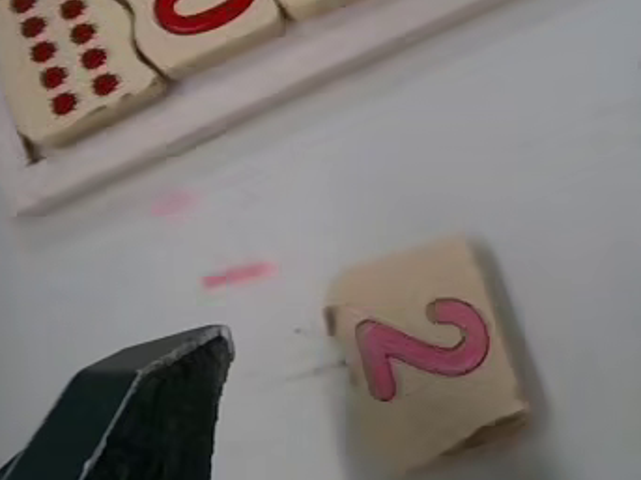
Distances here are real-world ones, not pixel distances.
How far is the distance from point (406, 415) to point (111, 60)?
0.298ft

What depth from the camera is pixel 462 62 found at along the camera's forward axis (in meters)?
0.15

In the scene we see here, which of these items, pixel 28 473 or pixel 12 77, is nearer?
pixel 28 473

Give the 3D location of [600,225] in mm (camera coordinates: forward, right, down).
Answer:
(129, 50, -3)

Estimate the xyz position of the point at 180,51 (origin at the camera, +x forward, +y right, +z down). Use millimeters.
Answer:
(151, -27, -36)

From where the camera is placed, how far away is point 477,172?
0.14 meters

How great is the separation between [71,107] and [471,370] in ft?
0.30

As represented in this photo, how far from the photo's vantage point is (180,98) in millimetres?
150

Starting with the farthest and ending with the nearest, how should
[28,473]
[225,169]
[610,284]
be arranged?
1. [225,169]
2. [610,284]
3. [28,473]

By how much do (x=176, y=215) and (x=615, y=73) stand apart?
0.291 feet

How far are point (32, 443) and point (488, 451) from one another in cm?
7.5

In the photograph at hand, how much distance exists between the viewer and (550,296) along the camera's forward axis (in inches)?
4.96

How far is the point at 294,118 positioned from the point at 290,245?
2.7 cm

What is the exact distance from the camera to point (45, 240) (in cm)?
14.5

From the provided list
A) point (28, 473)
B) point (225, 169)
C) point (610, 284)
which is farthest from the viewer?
point (225, 169)

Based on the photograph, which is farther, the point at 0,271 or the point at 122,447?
the point at 0,271

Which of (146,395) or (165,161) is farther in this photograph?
(165,161)

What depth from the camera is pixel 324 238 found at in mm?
137

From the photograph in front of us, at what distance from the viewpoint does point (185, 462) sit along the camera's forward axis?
8.4cm

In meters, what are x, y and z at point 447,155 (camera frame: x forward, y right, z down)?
(0.140, 0.024, -0.016)

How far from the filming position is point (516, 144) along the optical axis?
0.14 meters

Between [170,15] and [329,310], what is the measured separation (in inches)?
2.75

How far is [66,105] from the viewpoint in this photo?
0.15 m
